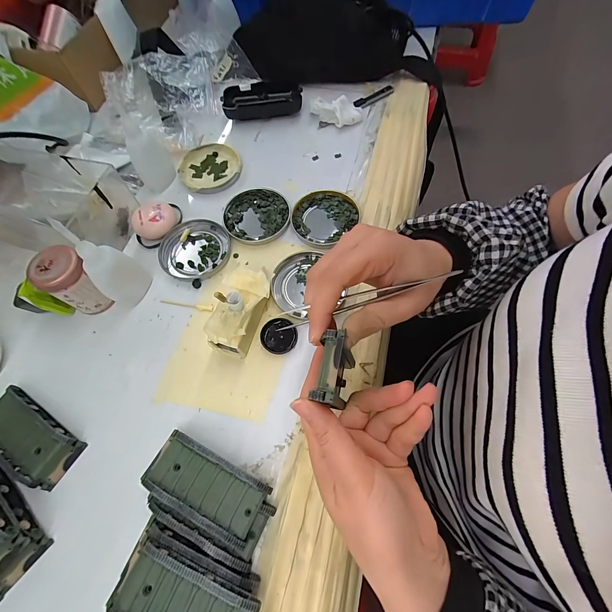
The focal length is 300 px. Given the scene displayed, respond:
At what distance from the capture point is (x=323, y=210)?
366 millimetres

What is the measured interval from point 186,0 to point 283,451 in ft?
2.59

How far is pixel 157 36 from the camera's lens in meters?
0.47

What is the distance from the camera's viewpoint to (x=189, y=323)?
0.32 meters

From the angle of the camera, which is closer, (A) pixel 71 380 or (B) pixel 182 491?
(B) pixel 182 491

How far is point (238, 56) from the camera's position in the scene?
462 millimetres

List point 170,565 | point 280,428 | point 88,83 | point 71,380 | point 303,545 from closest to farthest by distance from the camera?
point 170,565, point 303,545, point 280,428, point 71,380, point 88,83

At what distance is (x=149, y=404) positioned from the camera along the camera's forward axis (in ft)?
0.94

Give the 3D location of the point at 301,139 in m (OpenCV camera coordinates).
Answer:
(-0.007, -0.232, 0.422)

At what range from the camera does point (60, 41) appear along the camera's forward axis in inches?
16.17

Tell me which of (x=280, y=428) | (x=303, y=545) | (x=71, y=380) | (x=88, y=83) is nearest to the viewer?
(x=303, y=545)

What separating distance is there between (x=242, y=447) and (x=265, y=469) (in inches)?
1.07

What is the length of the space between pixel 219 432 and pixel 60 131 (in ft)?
1.59

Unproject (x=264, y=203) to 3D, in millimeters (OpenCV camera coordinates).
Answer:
(-51, -126, 374)

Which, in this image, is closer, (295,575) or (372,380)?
(295,575)

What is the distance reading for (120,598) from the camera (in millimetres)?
204

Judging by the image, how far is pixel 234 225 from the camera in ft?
1.19

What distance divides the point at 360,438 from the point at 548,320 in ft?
0.48

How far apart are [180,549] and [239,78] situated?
1.944 ft

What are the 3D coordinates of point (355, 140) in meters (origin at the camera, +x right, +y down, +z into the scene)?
(0.068, -0.227, 0.416)

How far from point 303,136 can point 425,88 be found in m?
0.21

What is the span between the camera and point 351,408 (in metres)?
0.23

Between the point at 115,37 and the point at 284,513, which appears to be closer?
the point at 284,513
